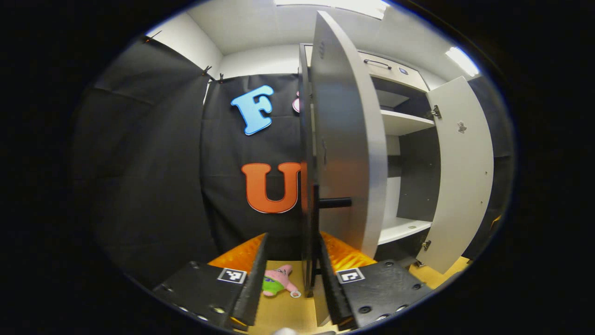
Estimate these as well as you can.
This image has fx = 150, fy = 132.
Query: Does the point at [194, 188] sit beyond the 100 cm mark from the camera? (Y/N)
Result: N
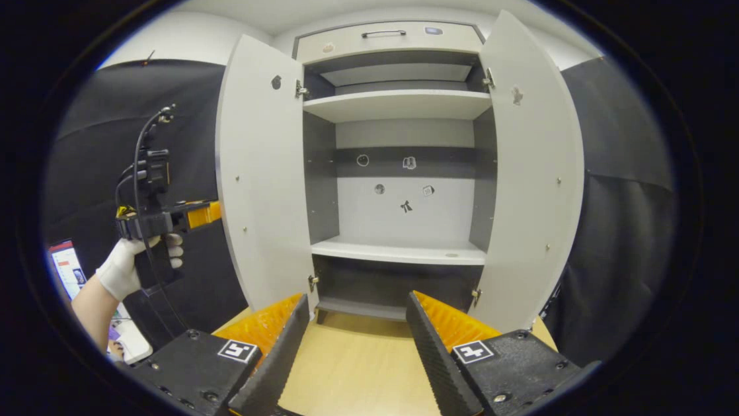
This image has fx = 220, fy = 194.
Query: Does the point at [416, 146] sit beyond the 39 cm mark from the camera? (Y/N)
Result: Y
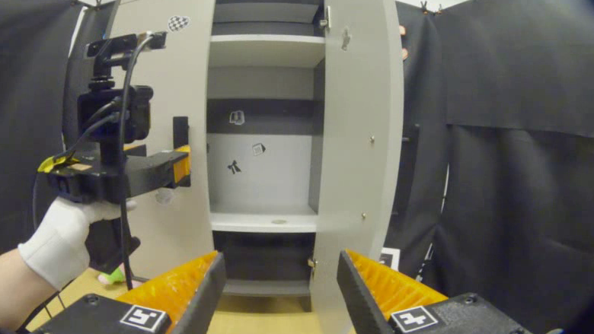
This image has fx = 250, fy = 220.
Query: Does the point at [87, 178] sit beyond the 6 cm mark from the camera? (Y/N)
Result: Y
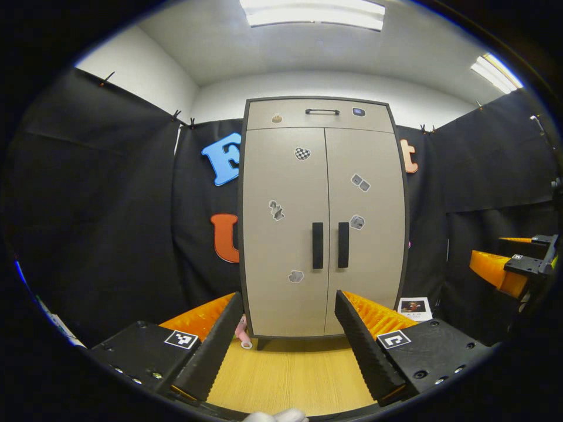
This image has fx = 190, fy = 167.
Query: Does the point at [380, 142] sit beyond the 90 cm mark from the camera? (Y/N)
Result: N
